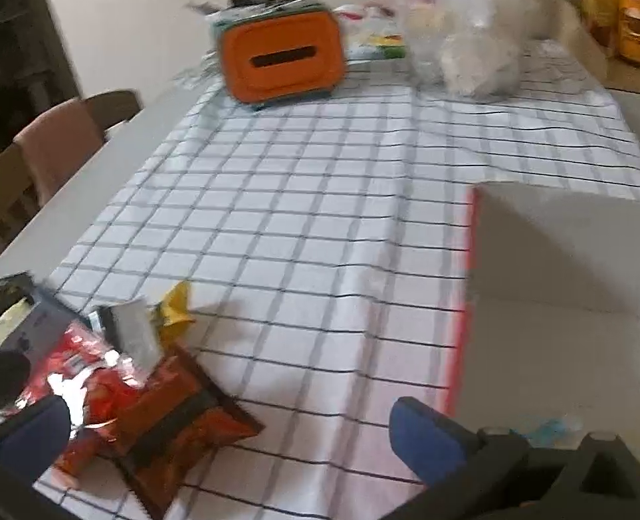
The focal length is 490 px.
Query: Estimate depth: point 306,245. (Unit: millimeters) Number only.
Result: 487
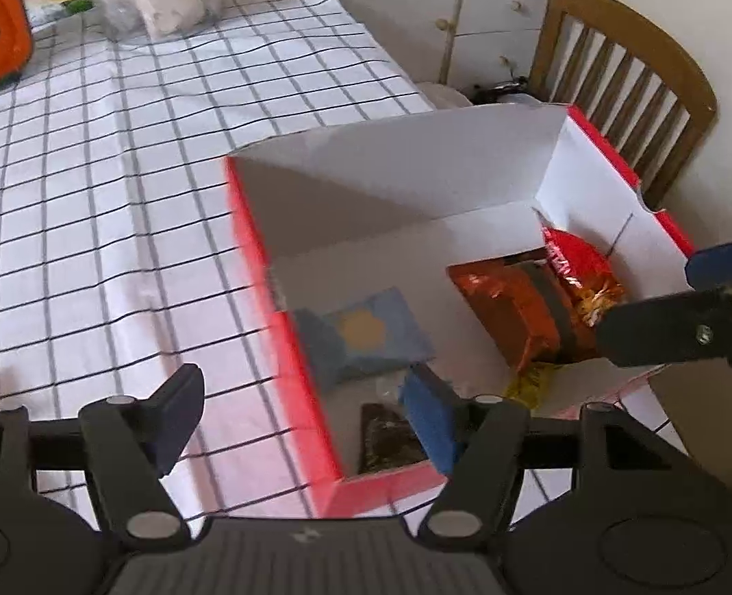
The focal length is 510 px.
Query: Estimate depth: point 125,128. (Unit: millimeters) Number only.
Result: 468
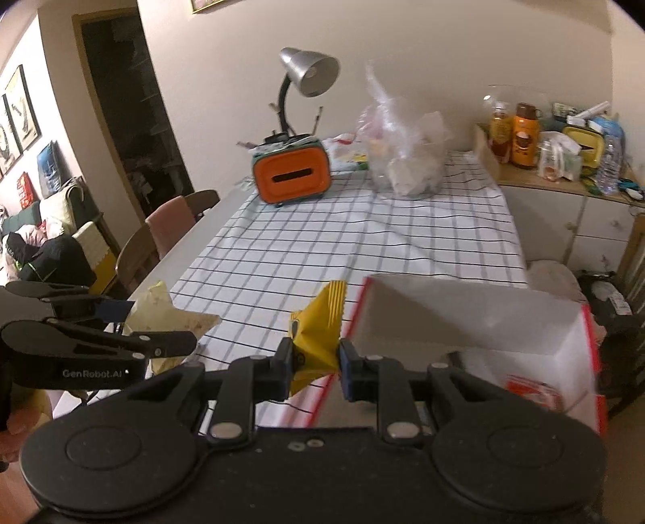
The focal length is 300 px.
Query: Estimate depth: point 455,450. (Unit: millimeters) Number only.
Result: 47
